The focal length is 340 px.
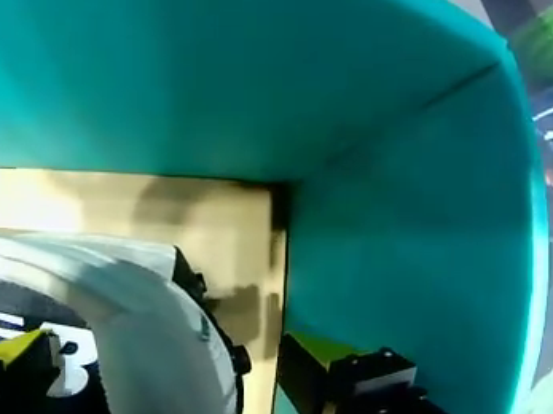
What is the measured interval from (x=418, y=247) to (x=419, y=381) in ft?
0.125

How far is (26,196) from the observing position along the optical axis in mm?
131

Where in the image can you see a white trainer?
(160, 386)

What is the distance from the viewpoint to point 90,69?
6.3 centimetres

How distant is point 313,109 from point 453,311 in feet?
0.216

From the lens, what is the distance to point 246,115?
9.6 cm

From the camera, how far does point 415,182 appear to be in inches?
3.76

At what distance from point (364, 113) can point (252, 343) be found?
12.6cm

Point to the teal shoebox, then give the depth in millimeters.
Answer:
(160, 56), 63 millimeters

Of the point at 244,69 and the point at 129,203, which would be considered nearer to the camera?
the point at 244,69

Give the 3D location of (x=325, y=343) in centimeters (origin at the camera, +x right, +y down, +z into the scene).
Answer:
(1.7, 4.0, 9.6)

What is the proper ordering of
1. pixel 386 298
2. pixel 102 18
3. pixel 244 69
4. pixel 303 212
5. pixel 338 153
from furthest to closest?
pixel 303 212
pixel 338 153
pixel 386 298
pixel 244 69
pixel 102 18

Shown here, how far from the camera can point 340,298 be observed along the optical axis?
0.128m

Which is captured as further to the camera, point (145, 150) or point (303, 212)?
point (303, 212)

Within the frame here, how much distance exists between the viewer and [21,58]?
5.3 cm

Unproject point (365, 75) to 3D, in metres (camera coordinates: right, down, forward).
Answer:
(0.023, -0.030, 0.074)

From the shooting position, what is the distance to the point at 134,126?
9.9 centimetres

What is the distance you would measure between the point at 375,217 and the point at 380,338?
0.040m

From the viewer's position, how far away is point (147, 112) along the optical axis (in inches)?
3.52
